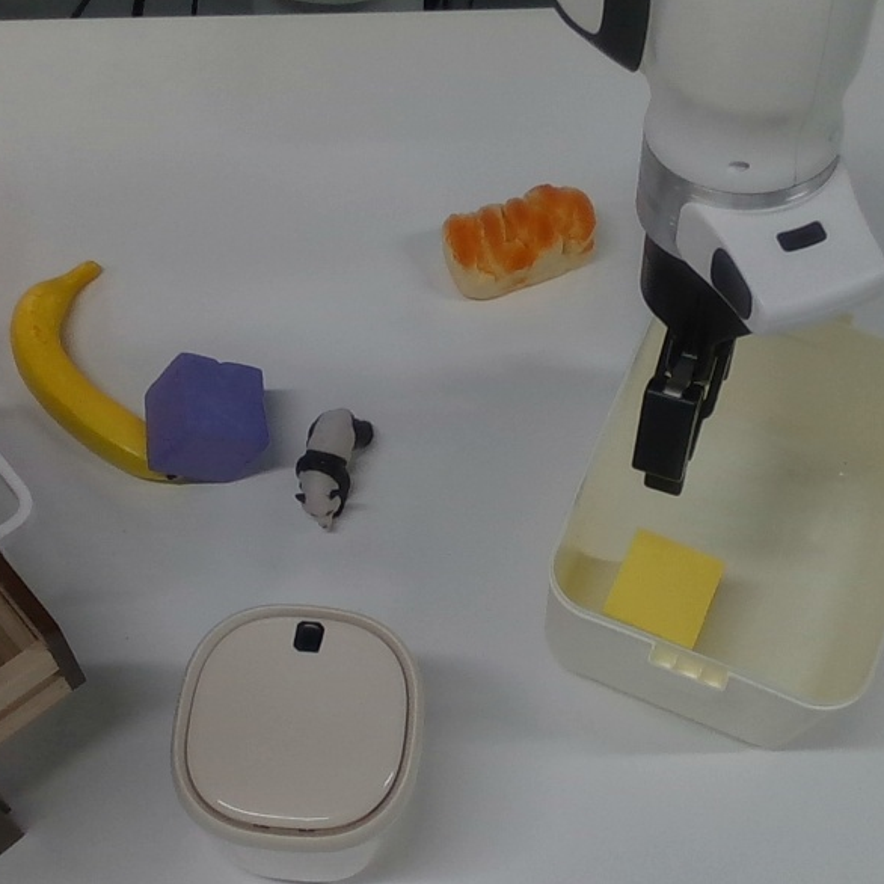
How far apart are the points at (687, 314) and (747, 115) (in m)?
0.13
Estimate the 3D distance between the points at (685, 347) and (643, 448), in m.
0.06
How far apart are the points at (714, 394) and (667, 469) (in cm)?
4.7
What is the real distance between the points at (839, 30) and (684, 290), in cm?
15.6
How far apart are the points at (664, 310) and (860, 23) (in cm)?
17.7
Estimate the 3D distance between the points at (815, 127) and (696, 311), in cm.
11.5
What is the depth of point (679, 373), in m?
0.68
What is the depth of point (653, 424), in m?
0.69
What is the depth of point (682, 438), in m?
0.68
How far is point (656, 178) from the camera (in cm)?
60.6
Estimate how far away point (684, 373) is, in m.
0.68
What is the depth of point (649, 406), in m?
0.68
